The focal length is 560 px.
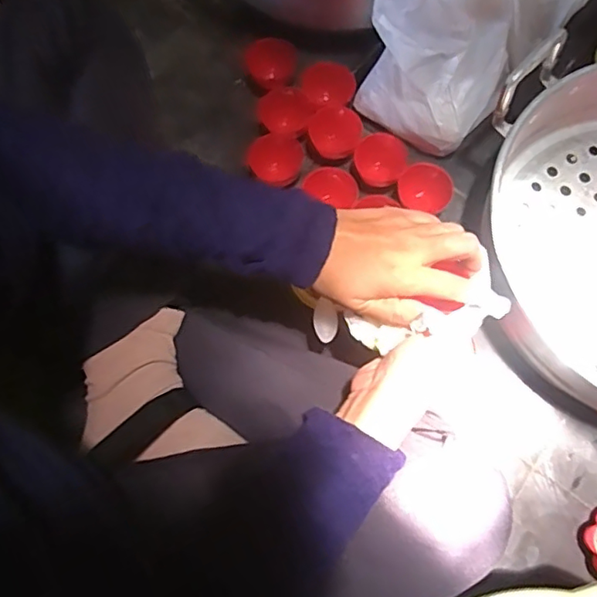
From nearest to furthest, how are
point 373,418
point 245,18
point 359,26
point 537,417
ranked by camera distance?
1. point 373,418
2. point 537,417
3. point 359,26
4. point 245,18

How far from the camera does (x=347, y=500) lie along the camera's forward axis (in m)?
0.350

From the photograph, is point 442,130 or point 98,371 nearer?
point 98,371

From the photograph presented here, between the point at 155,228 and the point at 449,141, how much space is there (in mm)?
348

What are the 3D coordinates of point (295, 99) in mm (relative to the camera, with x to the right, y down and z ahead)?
(-2, -215, 599)

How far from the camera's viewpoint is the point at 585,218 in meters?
0.579

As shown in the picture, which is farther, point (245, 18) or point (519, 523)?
point (245, 18)

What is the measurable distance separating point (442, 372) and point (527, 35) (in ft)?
1.224

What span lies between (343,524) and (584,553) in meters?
0.280

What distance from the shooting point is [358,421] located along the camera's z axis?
364mm

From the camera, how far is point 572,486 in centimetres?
51.0

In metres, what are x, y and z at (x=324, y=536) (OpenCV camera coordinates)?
(0.017, 0.146, 0.353)

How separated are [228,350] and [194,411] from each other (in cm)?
5.8

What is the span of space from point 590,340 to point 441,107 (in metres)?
0.282

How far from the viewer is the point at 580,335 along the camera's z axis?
0.556 metres

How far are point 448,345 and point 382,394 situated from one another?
5.8cm

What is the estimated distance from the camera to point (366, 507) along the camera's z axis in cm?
35.7

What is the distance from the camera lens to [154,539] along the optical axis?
0.350 meters

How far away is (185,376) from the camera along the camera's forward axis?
0.499m

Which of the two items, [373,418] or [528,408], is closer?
[373,418]

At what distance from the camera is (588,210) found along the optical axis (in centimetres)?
58.1

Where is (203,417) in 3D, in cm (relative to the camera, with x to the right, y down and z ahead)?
(-7.9, 10.0, 48.8)

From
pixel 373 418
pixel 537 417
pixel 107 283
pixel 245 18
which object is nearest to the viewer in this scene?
pixel 373 418
